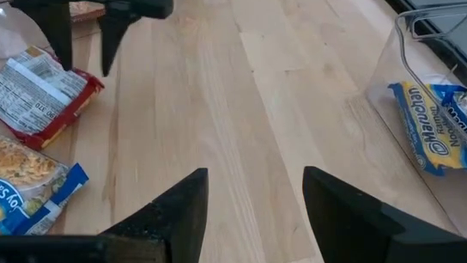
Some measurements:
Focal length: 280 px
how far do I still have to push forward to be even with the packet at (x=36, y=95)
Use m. Around 0.211 meters
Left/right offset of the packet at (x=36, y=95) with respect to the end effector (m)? 0.230 meters left
